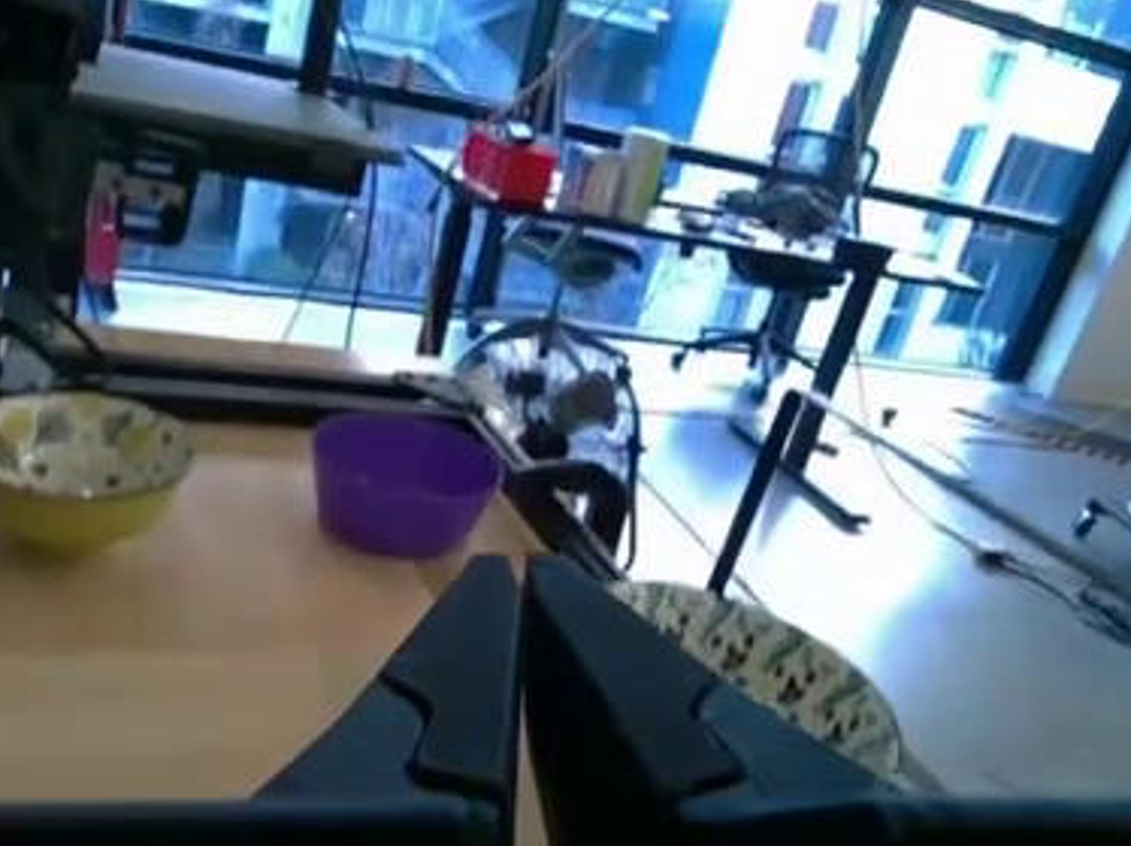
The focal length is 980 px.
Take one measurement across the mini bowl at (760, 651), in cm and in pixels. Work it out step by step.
Actual span ≈ 10.3 cm
Opposite edges: (653, 584), (903, 743)
Apparent span = sqrt((903 - 653)^2 + (743 - 584)^2) = 296 px
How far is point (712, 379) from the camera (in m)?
3.590
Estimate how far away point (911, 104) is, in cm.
364.2
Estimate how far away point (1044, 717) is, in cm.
208.4
